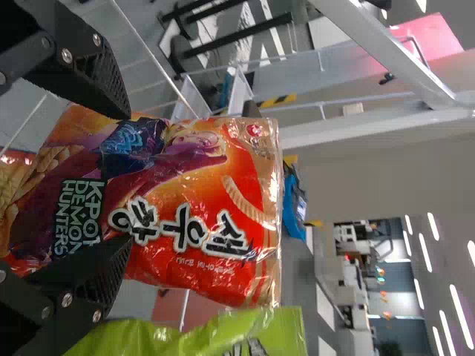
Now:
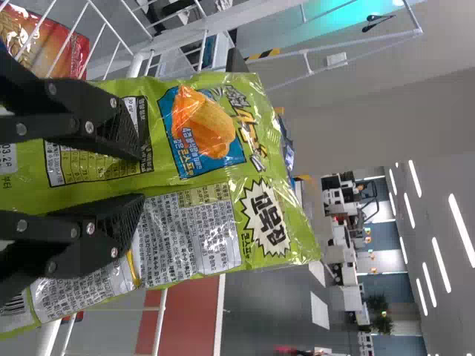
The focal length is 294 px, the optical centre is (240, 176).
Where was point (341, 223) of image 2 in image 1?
[352, 262]
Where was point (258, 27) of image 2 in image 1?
[275, 72]
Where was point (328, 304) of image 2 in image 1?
[337, 350]
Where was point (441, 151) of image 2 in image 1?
[462, 207]
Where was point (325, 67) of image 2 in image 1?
[341, 117]
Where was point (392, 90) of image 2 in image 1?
[409, 145]
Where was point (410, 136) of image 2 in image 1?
[428, 190]
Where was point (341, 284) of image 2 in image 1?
[352, 327]
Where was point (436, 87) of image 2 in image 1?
[456, 144]
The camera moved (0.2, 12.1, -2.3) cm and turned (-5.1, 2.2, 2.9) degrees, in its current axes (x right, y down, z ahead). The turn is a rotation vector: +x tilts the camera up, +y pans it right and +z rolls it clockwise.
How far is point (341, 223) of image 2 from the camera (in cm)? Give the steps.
In image 1: (352, 262)
Lens distortion: small
With the camera's turn undone = (352, 262) rotated by (5.1, -2.2, -2.9) degrees = (340, 228)
Disparity in y = 228 - 223 = 5 px, too small to triangulate
Depth ≈ 737.2 cm
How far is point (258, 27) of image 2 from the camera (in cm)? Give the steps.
In image 1: (275, 72)
Lens distortion: small
With the camera's turn undone = (275, 72) rotated by (5.1, -2.2, -2.9) degrees = (259, 41)
Disparity in y = 41 - 27 = 14 px
Pixels from centre = 41 - 176 = -135 px
Depth = (focal length · move down - pixels from centre · move ahead) / disparity = (294 · 12.1 - (-135) · (-2.3)) / 14 = (3557.4 - 310.5) / 14 = 3246.9 / 14 = 231.9 cm
